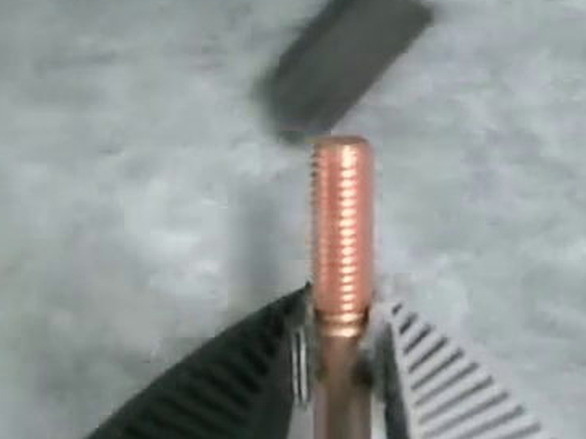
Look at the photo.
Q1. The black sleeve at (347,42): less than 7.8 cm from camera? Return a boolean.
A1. false

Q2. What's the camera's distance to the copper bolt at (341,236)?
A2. approx. 11.5 cm

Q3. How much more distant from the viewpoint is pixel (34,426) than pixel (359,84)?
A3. approx. 6.1 cm

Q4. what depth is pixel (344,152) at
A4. approx. 11.2 cm

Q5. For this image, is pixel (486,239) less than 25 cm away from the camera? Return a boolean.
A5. true

